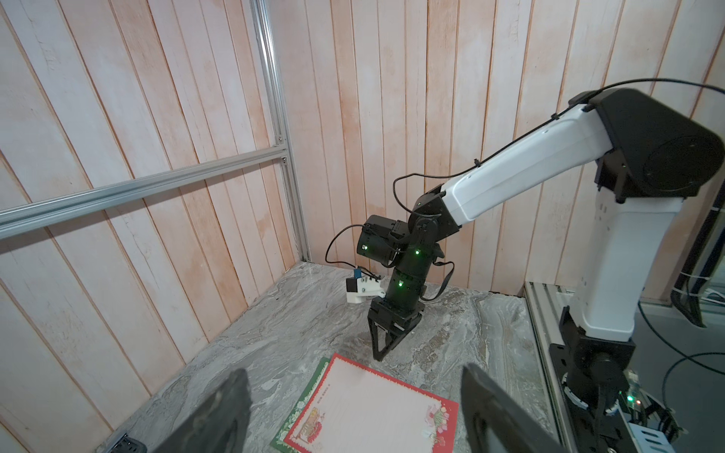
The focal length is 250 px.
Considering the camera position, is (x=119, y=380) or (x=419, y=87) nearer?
(x=119, y=380)

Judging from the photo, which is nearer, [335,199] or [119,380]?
[119,380]

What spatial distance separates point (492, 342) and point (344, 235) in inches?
19.60

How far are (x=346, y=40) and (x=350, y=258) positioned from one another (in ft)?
1.928

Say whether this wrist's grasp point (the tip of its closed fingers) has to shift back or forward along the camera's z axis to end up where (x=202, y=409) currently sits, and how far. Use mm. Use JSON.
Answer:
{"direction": "back", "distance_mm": 23}

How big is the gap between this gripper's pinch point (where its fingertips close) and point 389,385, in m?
0.442

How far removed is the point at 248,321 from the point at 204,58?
59.9 centimetres

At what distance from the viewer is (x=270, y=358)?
0.557m

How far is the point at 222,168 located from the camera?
2.026 feet

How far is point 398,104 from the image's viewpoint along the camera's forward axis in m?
0.644

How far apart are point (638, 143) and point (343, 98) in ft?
1.962

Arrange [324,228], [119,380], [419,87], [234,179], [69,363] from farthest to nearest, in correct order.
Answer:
[324,228] > [234,179] > [419,87] > [119,380] > [69,363]

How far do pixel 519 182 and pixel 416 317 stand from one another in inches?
9.52

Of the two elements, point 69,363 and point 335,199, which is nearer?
point 69,363

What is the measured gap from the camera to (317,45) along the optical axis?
66.7 cm

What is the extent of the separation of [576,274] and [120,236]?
3.267 ft

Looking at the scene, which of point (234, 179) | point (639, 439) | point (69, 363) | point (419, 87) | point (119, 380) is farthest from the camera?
point (234, 179)

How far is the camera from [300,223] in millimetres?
877

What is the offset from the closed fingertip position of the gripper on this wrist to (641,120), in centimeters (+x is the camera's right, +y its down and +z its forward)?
(28.4, -15.5, 15.7)

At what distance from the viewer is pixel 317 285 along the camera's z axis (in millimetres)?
775

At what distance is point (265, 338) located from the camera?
60.9cm

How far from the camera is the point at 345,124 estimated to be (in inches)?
28.17

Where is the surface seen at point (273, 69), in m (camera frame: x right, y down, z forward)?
(-0.233, -0.430, 0.715)

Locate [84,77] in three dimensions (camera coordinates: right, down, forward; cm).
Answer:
(-43.9, -23.5, 40.9)

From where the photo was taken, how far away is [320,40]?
0.660 metres

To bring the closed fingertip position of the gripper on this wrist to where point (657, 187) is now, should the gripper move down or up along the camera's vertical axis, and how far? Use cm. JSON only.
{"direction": "up", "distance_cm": 9.5}

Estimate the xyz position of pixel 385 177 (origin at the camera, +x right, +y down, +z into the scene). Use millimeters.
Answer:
(83, -144, 727)
